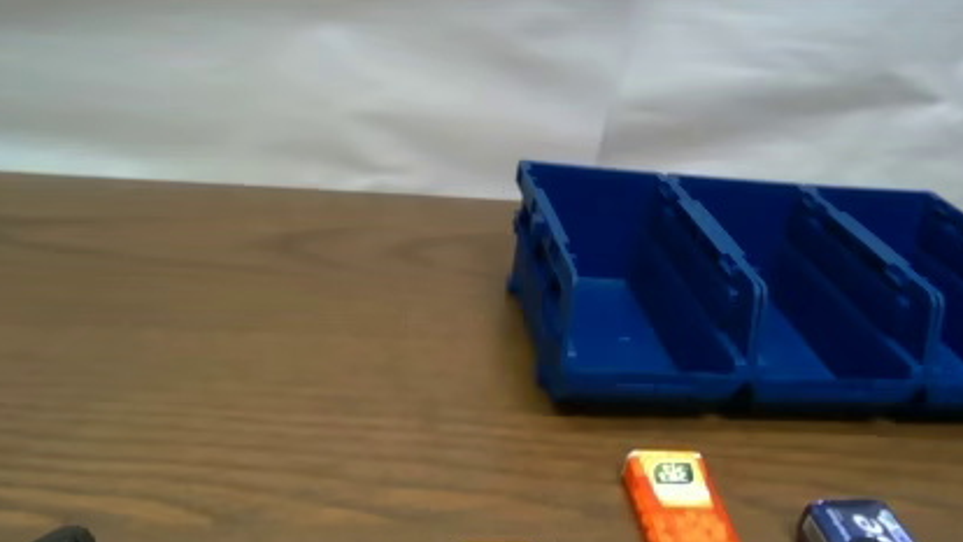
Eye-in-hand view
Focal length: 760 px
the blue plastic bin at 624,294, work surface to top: 83mm
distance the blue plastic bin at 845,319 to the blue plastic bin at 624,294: 134mm
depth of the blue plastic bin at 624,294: 509mm
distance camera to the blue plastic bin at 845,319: 445mm
